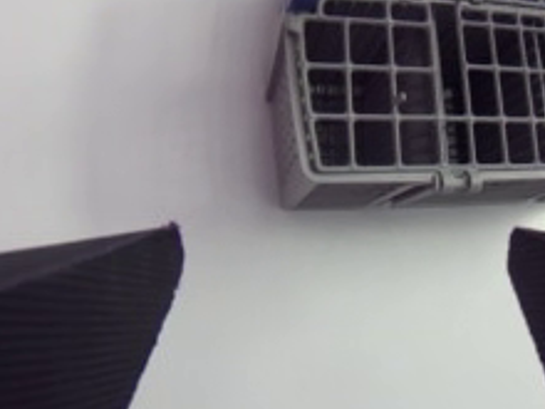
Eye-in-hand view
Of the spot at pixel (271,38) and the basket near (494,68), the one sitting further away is the spot at pixel (271,38).
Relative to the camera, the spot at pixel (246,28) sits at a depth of 33cm.
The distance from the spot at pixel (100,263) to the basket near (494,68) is 18cm.
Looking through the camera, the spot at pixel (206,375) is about 30cm away.
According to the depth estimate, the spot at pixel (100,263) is 9cm from the camera.
